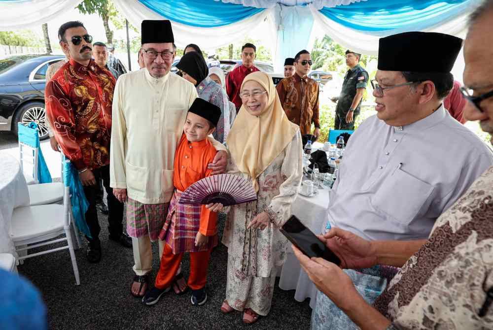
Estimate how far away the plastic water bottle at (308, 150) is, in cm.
303.9
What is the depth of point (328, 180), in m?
2.318
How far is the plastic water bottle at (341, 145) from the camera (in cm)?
326.0
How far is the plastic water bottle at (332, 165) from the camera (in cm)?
251.0
